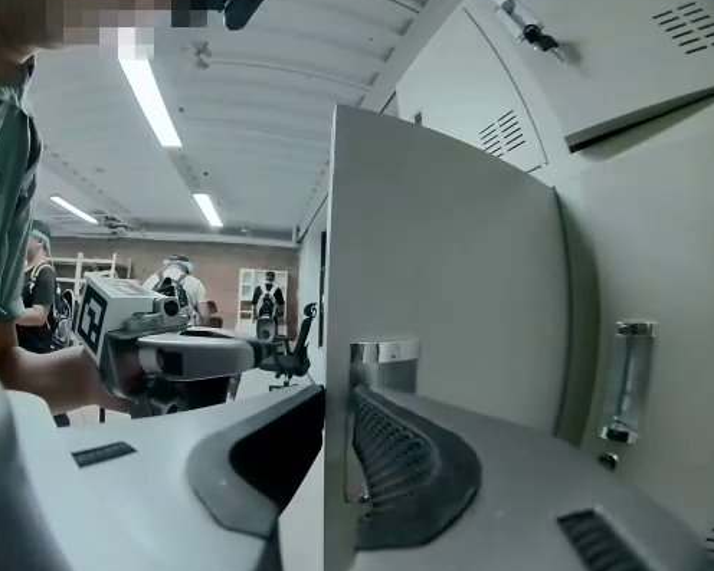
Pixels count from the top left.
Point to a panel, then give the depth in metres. (439, 271), 0.121m
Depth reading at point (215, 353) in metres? Looks like 0.146m.
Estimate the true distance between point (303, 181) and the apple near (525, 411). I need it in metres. I can't find the apple in this picture.
